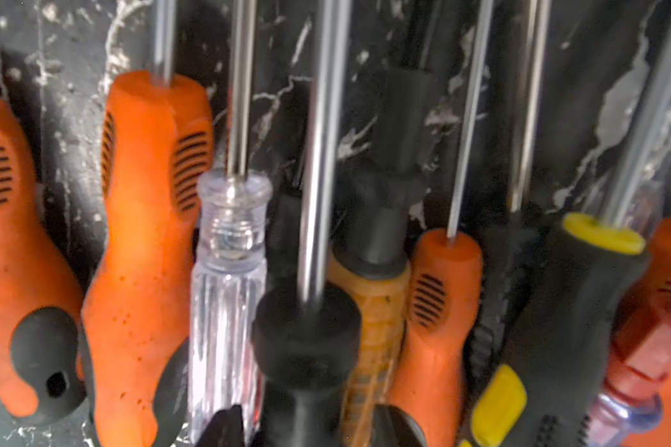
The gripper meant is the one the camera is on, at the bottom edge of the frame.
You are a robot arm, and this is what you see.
### How far do the fingertips need to slide left or right to match up with the screwdriver at (158, 113)?
Estimate: 2.9 cm left.

### How far past the fingertips, in the pointing direction, is the screwdriver at (158, 113)?
I'd say 1.4 cm.

### In the gripper's own coordinates, how far up or down is the screwdriver at (158, 113) from its approach axis?
It's 6.3 cm up.

